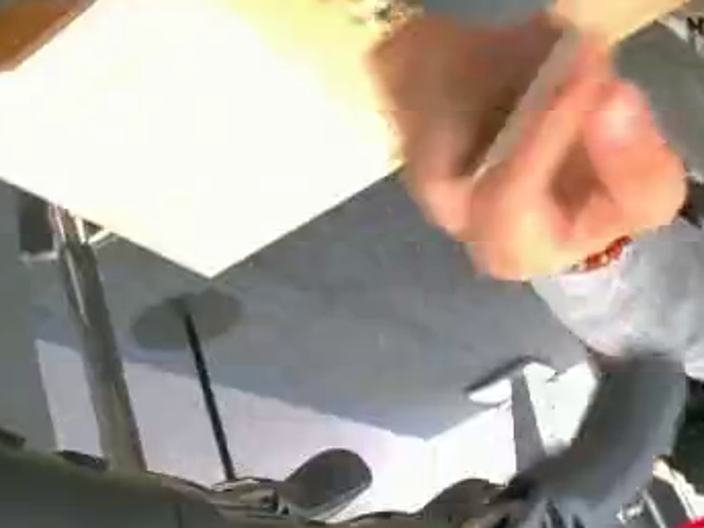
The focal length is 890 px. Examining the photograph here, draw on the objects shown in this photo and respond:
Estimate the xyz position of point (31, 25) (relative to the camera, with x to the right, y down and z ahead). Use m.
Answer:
(-0.093, -0.069, 0.273)

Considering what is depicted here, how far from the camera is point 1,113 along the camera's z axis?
483 mm

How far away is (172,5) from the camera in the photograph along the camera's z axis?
18.06 inches

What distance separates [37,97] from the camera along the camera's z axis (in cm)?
48.2

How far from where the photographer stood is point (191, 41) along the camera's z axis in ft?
1.581

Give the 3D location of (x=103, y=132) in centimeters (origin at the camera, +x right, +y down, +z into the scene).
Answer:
(-13.8, -7.4, 51.9)

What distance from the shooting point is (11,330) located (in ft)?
4.238

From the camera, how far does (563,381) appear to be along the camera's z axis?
11.934 ft

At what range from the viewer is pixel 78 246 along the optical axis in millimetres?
1681

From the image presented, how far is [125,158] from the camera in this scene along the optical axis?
1.792 ft

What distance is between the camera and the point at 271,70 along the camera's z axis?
52.2 centimetres
